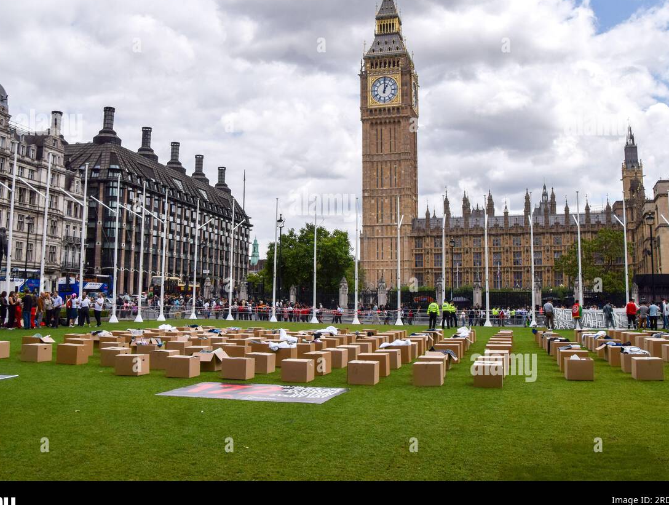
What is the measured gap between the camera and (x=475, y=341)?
24.8m

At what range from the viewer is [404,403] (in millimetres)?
10555

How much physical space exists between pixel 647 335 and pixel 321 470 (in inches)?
697

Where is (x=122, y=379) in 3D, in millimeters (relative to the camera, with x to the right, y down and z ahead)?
(-4552, 2719, 13116)

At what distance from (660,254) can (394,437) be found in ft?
189

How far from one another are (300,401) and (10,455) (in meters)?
4.84

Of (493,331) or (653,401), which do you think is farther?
(493,331)

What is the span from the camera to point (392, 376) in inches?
560

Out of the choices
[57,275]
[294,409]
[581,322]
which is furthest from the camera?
[57,275]

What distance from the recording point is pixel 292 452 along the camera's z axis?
23.8ft

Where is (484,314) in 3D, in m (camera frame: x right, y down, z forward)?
(10.21, 4.19, 42.08)

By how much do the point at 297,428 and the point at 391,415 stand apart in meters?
1.74

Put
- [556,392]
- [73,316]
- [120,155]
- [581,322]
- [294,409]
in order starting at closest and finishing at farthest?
[294,409] → [556,392] → [73,316] → [581,322] → [120,155]

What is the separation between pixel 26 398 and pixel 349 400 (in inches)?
217

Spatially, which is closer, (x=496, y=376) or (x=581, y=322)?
(x=496, y=376)

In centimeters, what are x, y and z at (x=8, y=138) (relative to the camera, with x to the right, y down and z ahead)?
(-2876, -1002, 5299)

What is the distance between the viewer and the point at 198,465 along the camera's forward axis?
6.66 metres

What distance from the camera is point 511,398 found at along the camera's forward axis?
11081mm

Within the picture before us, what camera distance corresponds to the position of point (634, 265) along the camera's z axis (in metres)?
78.9

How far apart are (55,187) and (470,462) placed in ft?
202

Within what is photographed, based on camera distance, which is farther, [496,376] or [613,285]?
[613,285]

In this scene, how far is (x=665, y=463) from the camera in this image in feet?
22.5
